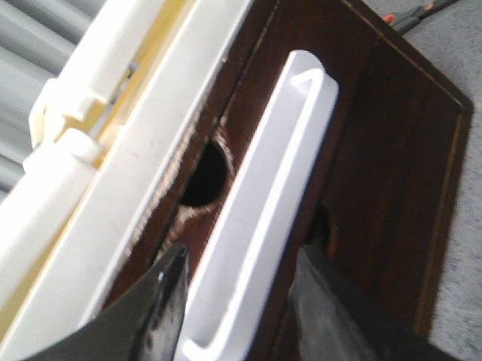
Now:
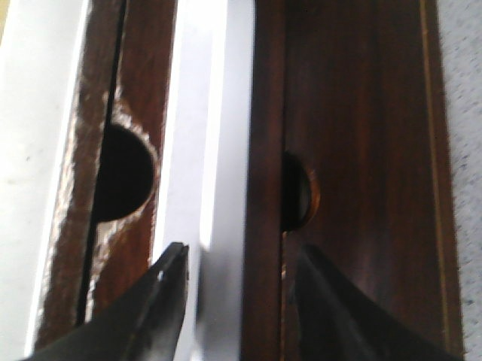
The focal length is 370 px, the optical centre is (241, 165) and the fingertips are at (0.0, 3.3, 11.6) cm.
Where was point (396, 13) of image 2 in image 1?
[435, 129]
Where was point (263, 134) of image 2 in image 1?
[310, 185]
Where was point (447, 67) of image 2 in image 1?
[463, 184]
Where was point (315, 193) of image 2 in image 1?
[333, 245]
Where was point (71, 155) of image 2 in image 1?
[181, 152]
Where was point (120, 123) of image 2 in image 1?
[217, 141]
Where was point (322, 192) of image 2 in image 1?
[339, 246]
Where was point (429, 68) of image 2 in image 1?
[449, 179]
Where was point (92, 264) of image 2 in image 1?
[168, 232]
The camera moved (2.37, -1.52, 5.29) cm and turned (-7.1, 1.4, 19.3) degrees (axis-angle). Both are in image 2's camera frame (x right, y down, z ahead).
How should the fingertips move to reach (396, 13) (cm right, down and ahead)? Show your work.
In image 1: (435, 129)
Lens distortion: small
Corrected for the turn = (435, 129) rotated by (7.1, -1.4, -19.3) degrees = (399, 21)
Shift in y = 21 - 13 = 8 px, too small to triangulate
Estimated depth ≈ 23.5 cm
Right of the camera ≈ 9.7 cm
Down from the camera ≈ -9.6 cm
Offset = (right, down, depth) - fingertips = (9.7, -9.6, 23.5) - (0.0, 3.3, 11.6) = (9.7, -12.9, 11.9) cm
Would closing now pinch that exact spot? no
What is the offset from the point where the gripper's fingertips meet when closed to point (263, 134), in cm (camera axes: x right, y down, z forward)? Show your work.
In image 1: (310, 185)
Lens distortion: small
Corrected for the turn = (310, 185) rotated by (7.1, -1.4, -19.3) degrees = (296, 117)
Shift in x = 296 - 263 = 33 px
Pixels from centre = 296 - 241 = 55 px
Depth = (focal length · move right - pixels from centre · move ahead) / shift = (370 · 2.37 - 55 · 5.29) / 33 = (876.9 - 290.95) / 33 = 585.95 / 33 = 17.8 cm
Right of the camera = (x - centre x) · depth / focal length = (263 - 241) · 17.8 / 370 = 1.1 cm
Down from the camera = (y - centre y) · depth / focal length = (134 - 165) · 17.8 / 370 = -1.5 cm
Offset = (right, down, depth) - fingertips = (1.1, -1.5, 17.8) - (0.0, 3.3, 11.6) = (1.1, -4.8, 6.2) cm
Would closing now pinch that exact spot? no
